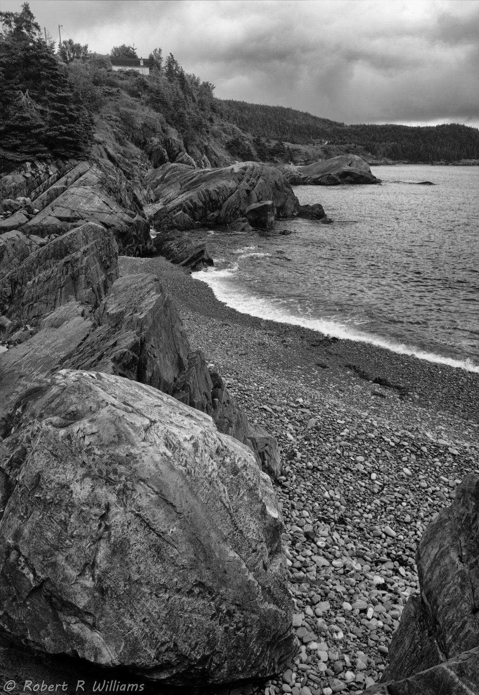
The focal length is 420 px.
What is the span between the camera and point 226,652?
6.02 metres

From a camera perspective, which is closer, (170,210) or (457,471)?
(457,471)

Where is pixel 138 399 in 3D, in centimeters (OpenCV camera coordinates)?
(-162, 83, 679)

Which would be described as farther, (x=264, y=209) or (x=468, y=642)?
(x=264, y=209)

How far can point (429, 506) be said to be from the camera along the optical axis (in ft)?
37.6

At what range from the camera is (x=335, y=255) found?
4531 cm

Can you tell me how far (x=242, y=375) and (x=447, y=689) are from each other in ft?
45.3

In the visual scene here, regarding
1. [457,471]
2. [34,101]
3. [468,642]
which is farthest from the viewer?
[34,101]

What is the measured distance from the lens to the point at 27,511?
5.61m

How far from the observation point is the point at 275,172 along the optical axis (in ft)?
214

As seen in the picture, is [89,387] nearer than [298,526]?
Yes

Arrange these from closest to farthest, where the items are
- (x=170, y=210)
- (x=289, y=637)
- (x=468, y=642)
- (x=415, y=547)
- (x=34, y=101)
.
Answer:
(x=468, y=642), (x=289, y=637), (x=415, y=547), (x=34, y=101), (x=170, y=210)

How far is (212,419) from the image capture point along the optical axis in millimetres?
7910

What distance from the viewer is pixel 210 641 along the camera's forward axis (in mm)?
5867

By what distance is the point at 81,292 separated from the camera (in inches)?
746

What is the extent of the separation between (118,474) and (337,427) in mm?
10076

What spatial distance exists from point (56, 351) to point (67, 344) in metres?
0.36

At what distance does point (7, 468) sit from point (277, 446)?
7.74 m

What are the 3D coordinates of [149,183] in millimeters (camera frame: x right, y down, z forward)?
(-15319, -27898, 71875)

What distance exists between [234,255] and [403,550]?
124 ft

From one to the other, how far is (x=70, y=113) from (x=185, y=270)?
2496 cm

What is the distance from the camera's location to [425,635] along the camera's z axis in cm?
593

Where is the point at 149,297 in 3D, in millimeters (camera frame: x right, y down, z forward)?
(-2772, -1556, 13055)
